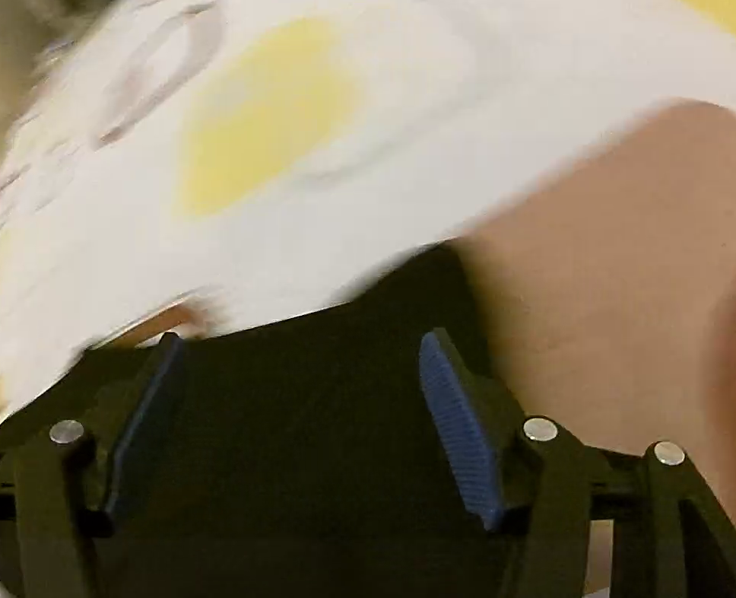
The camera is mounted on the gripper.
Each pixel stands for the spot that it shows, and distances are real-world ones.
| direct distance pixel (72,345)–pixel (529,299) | 42.9 cm |
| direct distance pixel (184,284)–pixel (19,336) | 38.3 cm |
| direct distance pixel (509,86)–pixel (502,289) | 12.3 cm |
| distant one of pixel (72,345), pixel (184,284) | pixel (72,345) |
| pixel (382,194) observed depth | 26.6 cm |
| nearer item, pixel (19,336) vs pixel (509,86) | pixel (509,86) |
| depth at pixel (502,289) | 20.6 cm |
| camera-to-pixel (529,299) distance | 19.8 cm |
